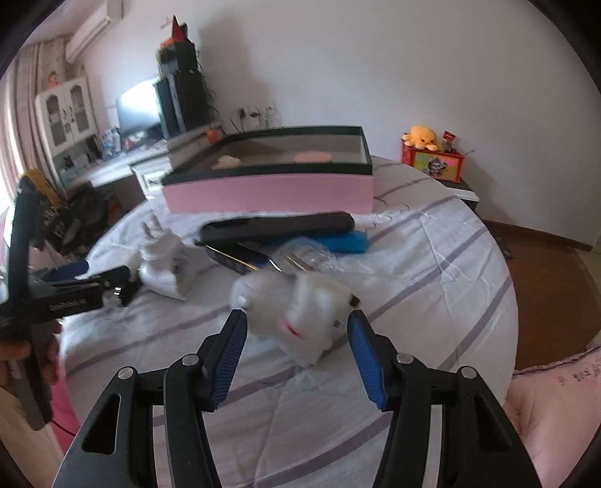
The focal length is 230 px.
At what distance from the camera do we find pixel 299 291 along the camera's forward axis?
12.0 cm

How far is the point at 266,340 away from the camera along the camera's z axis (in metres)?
0.144

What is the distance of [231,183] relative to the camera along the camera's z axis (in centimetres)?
25.6

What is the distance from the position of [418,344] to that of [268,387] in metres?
0.096

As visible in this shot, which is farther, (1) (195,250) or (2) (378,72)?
(2) (378,72)

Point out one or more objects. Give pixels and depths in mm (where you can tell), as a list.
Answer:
- blurred white toy (308,311): 114 mm
- red box (431,163): 965 mm
- dark flat box (236,257): 193 mm
- pink box (271,191): 254 mm
- clear bag (304,255)
- black remote (278,227): 196 mm

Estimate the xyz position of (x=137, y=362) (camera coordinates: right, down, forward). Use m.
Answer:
(-0.119, 0.079, 0.131)

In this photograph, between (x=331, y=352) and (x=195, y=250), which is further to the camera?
(x=195, y=250)

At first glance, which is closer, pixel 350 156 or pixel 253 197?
pixel 253 197

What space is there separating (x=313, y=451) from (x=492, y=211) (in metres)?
1.827

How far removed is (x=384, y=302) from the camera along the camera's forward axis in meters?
0.154

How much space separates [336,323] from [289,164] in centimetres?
17.6

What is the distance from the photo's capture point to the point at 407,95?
3.025 feet

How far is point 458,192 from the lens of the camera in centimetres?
90.7

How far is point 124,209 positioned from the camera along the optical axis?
195.6cm

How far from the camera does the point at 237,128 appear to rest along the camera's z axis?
125.7 cm

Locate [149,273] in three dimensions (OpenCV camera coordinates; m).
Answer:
(-0.123, 0.013, 0.168)
